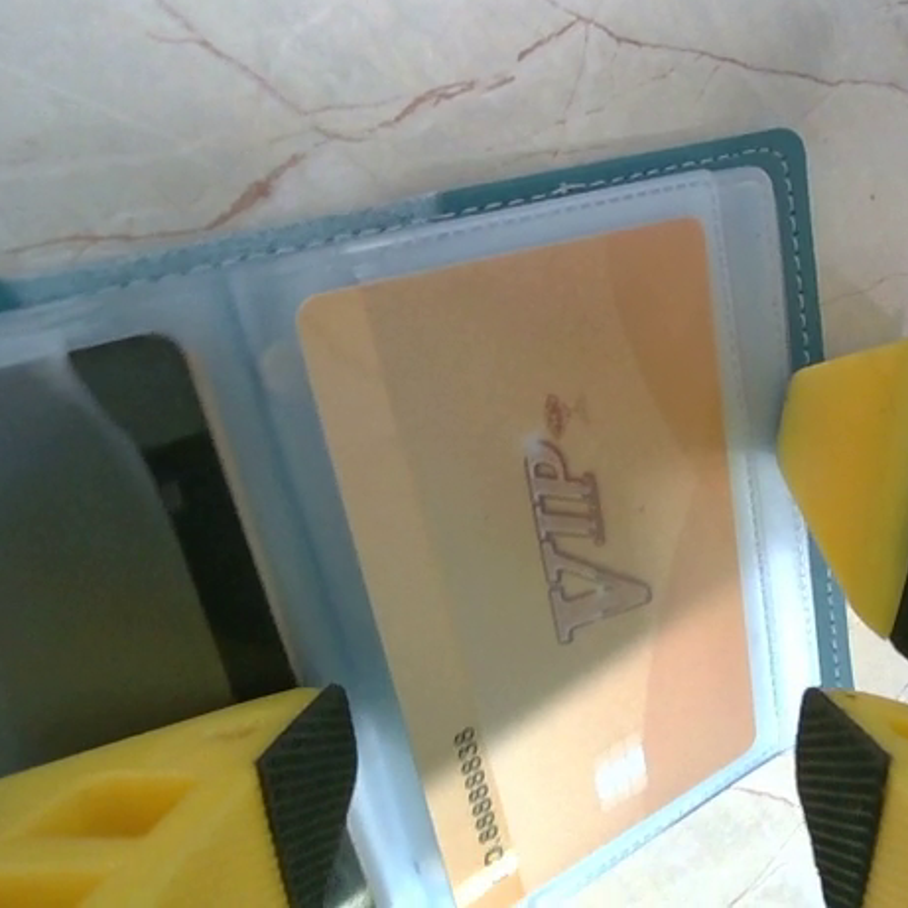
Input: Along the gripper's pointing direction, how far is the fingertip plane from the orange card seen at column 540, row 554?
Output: 1.6 centimetres
